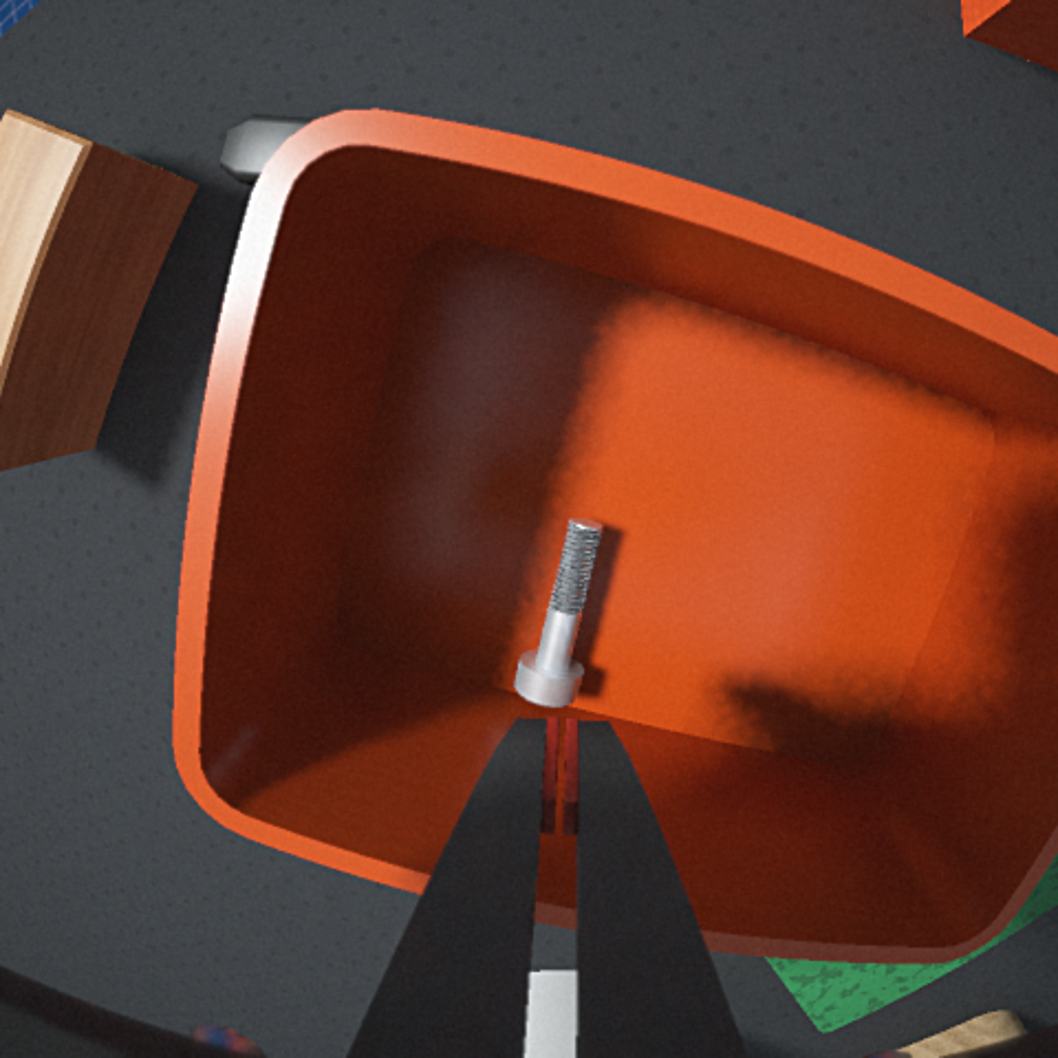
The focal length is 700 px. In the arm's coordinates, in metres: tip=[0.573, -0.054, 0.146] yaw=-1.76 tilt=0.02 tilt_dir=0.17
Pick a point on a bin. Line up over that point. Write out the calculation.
Bin: at (765, 560)
Spot straight below the gripper: (568, 615)
Error right in the picture ≈ 0.046 m
Error up in the picture ≈ 0.011 m
Picture right, in the arm's axes = (cos(yaw), sin(yaw)) = (cos(-1.76), sin(-1.76)) = (-0.188, -0.982)
Picture up, in the arm's axes = (-sin(yaw), cos(yaw)) = (0.982, -0.188)
Move = error right × picture right + error up × picture up = 0.046 × (-0.188, -0.982) + 0.011 × (0.982, -0.188) = (0.002, -0.047) m
Goal = tip + move = (0.573, -0.054) + (0.002, -0.047) = (0.575, -0.101) m
Distance to move = √(0.002² + (-0.047)²) = 0.047 m
Lined up before moving (within 0.02 m)? 0.047 ≥ 0.02, so no
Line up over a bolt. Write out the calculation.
Bolt: at (552, 662)
Spot straight below the gripper: (568, 615)
Error right in the picture ≈ -0.004 m
Error up in the picture ≈ -0.012 m
Picture right, in the arm's axes = (cos(yaw), sin(yaw)) = (cos(-1.76), sin(-1.76)) = (-0.188, -0.982)
Picture up, in the arm's axes = (-sin(yaw), cos(yaw)) = (0.982, -0.188)
Move = error right × picture right + error up × picture up = -0.004 × (-0.188, -0.982) + (-0.012) × (0.982, -0.188) = (-0.011, 0.006) m
Goal = tip + move = (0.573, -0.054) + (-0.011, 0.006) = (0.562, -0.048) m
Distance to move = √((-0.011)² + 0.006²) = 0.013 m
Lined up before moving (within 0.02 m)? 0.013 < 0.02, so yes
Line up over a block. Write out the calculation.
Block: at (42, 296)
Spot straight below the gripper: (568, 615)
Error right in the picture ≈ -0.111 m
Error up in the picture ≈ 0.071 m
Picture right, in the arm's axes = (cos(yaw), sin(yaw)) = (cos(-1.76), sin(-1.76)) = (-0.188, -0.982)
Picture up, in the arm's axes = (-sin(yaw), cos(yaw)) = (0.982, -0.188)
Move = error right × picture right + error up × picture up = -0.111 × (-0.188, -0.982) + 0.071 × (0.982, -0.188) = (0.091, 0.096) m
Goal = tip + move = (0.573, -0.054) + (0.091, 0.096) = (0.664, 0.042) m
Distance to move = √(0.091² + 0.096²) = 0.132 m
Lined up before moving (within 0.02 m)? 0.132 ≥ 0.02, so no
